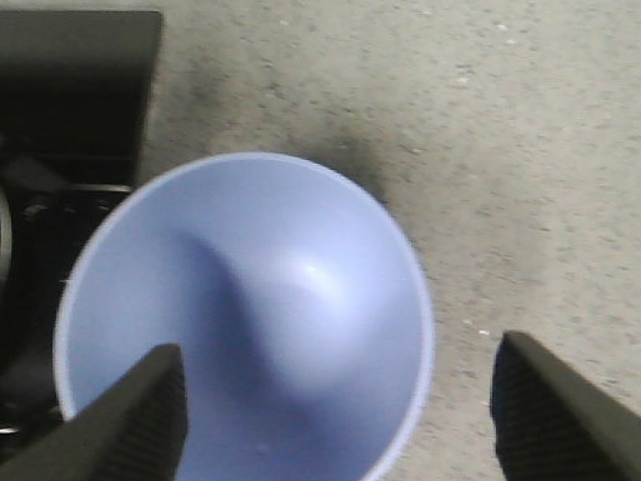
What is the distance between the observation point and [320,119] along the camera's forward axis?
0.345 metres

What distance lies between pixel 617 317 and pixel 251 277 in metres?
0.181

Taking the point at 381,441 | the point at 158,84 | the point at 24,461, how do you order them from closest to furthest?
the point at 24,461
the point at 381,441
the point at 158,84

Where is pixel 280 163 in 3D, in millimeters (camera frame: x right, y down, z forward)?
(-17, -33, 261)

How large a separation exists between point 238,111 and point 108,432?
11.30 inches

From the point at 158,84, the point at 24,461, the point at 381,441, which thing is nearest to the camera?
the point at 24,461

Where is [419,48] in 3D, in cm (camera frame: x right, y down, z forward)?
(5.7, -11.1, 34.9)

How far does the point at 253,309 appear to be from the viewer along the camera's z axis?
1.022ft

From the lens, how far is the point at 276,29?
0.365m

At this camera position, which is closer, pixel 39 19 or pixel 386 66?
pixel 386 66

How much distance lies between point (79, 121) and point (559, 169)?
10.63 inches

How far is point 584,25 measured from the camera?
340 mm

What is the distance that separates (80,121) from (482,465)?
284 mm

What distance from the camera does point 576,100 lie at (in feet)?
1.077

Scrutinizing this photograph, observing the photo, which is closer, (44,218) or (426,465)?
(426,465)

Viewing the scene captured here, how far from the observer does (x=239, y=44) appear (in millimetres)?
365

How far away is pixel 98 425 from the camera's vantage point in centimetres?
8.6

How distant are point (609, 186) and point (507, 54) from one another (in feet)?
0.306

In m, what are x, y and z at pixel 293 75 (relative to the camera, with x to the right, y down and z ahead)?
(-0.016, -0.096, 0.355)

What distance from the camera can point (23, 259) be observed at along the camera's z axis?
33.9 cm

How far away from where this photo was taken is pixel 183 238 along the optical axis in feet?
0.972

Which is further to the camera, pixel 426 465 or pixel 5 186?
pixel 5 186

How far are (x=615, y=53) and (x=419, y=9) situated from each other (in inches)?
4.44
